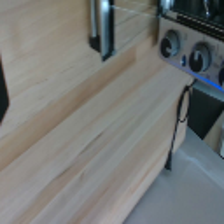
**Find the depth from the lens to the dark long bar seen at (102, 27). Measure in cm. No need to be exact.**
About 33 cm

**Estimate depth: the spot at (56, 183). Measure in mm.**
About 414 mm

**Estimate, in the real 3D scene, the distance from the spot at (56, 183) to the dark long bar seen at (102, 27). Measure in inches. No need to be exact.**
About 9 in

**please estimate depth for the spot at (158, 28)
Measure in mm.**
About 489 mm

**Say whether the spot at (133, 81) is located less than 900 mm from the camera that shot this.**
Yes

